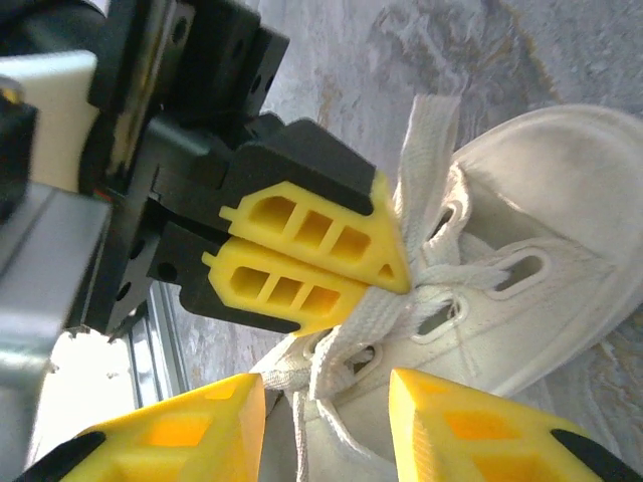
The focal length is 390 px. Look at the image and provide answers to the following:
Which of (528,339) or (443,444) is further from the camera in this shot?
(528,339)

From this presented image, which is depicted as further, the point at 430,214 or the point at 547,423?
the point at 430,214

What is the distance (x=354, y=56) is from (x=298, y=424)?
9.52 inches

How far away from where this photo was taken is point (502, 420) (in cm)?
6.8

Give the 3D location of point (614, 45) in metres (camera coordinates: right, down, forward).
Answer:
(0.135, -0.091, 0.180)

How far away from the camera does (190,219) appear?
100mm

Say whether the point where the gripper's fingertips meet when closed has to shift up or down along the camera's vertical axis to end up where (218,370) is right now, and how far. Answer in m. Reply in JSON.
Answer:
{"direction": "down", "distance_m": 0.060}

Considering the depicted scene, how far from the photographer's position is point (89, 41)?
0.10 meters

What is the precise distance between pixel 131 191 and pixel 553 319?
134 millimetres

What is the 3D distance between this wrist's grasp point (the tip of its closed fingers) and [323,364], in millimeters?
38

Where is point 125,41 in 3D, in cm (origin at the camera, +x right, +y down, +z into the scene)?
(-4.4, -4.4, 8.6)

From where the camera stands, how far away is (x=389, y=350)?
0.456ft

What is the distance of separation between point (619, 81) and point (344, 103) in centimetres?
15.6

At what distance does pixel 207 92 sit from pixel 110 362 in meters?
0.37

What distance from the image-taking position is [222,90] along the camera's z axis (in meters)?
0.11

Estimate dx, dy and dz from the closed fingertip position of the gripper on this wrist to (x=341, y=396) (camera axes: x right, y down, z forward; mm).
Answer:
(5, 19, 44)

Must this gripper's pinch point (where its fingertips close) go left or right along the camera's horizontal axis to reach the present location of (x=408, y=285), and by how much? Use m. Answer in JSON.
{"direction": "right", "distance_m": 0.025}

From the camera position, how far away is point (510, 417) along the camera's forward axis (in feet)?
0.22

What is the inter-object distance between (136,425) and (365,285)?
7.2cm

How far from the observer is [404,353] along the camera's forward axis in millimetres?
138

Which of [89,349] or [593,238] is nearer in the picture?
[593,238]

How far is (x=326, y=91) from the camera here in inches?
11.26

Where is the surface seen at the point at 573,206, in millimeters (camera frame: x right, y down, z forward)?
(84, -12, 131)

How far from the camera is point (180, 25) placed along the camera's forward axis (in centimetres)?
9.2

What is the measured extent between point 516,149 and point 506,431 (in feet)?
0.37

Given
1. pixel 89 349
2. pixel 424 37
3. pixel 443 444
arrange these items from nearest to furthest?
pixel 443 444 < pixel 424 37 < pixel 89 349

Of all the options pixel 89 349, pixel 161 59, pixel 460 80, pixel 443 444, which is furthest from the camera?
pixel 89 349
